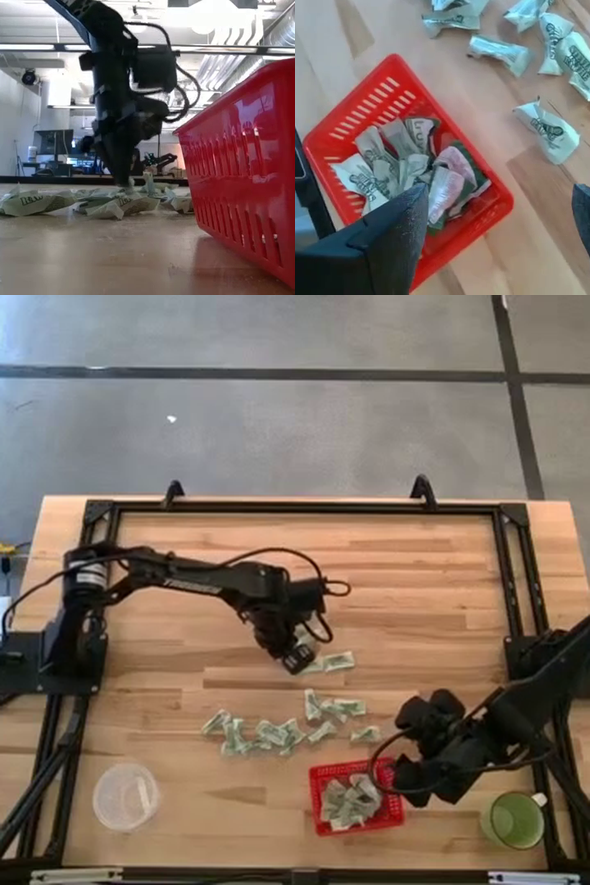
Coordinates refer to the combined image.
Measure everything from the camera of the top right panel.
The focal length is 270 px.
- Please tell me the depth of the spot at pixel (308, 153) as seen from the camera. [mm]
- 234 mm
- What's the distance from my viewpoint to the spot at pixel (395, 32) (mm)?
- 293 mm
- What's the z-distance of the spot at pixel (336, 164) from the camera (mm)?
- 245 mm
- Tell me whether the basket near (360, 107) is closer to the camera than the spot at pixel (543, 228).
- nope
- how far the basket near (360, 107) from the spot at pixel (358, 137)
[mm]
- 32 mm
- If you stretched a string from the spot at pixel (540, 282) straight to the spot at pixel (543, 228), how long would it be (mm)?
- 42 mm
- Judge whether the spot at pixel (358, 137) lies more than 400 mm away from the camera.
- nope
